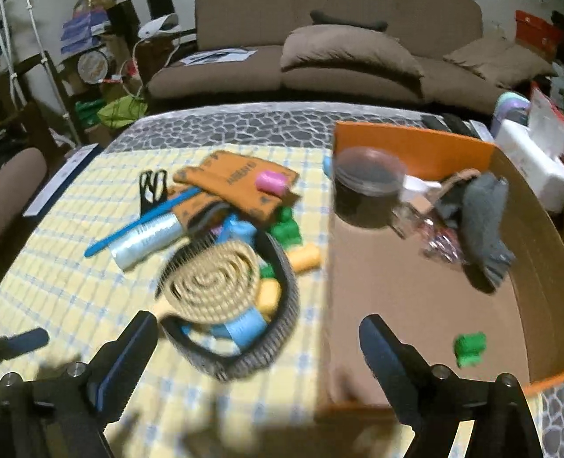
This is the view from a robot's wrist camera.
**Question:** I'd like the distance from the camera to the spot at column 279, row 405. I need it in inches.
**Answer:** 7.1

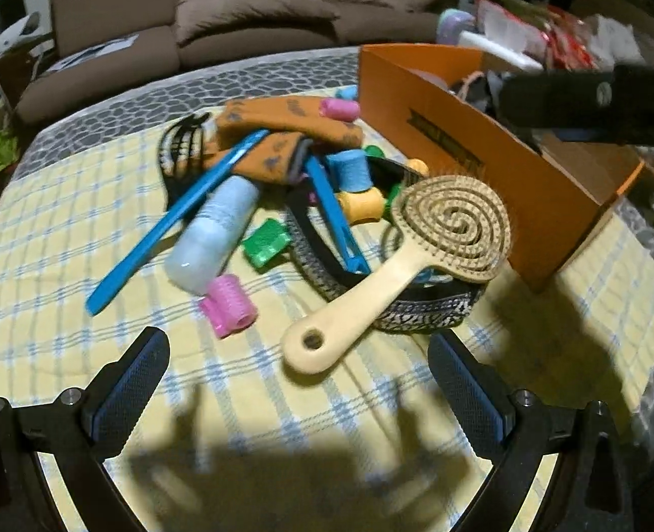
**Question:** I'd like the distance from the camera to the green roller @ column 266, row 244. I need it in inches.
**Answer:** 7.7

